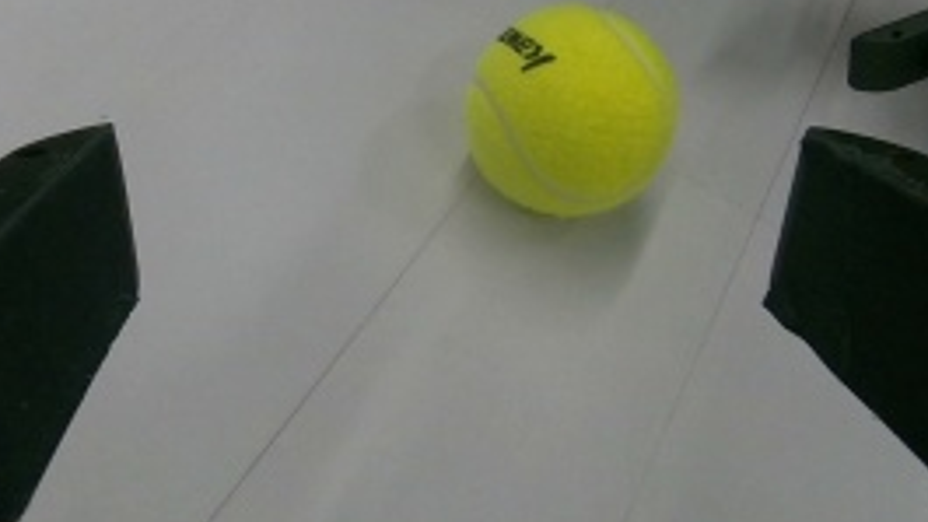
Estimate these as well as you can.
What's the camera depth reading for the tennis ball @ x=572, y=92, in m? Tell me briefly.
That's 0.215 meters.
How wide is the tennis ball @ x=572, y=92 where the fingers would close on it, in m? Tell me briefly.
I'd say 0.063 meters.
